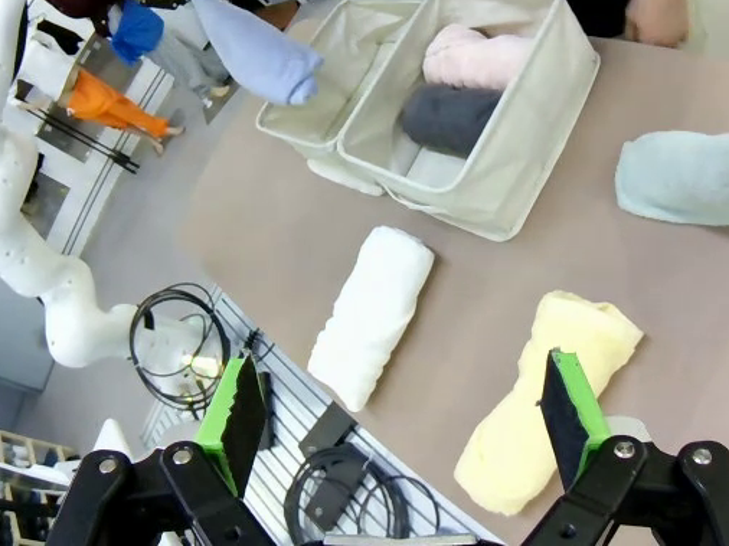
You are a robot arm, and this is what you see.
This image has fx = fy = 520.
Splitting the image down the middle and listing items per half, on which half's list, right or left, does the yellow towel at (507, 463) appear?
right

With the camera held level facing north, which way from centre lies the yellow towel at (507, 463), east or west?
east

